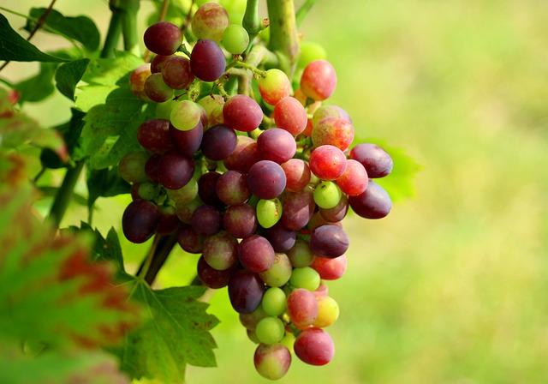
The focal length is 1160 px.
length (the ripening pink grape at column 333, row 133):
0.019 metres
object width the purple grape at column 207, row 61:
0.015 metres
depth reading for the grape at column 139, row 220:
0.541 metres
